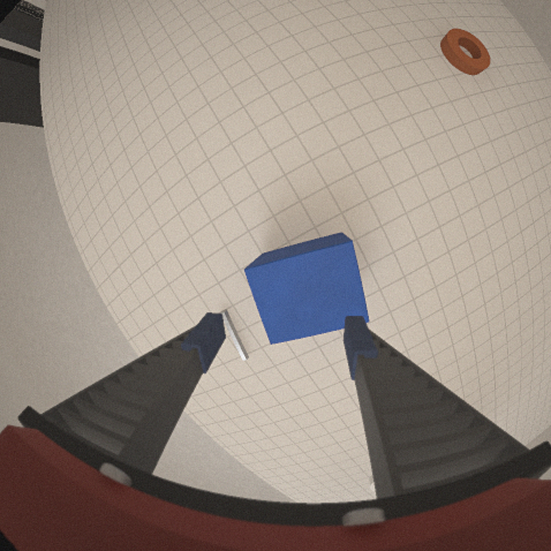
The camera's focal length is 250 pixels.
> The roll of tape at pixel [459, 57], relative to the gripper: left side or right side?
right
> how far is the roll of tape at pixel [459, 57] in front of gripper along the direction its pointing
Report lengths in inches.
5.3 in
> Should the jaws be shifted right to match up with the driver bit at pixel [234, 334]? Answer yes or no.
no
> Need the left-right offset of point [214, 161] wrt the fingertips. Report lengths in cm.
8.3 cm left
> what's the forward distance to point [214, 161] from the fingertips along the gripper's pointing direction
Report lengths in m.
0.152 m
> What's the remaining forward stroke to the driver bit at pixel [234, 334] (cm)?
13.6 cm
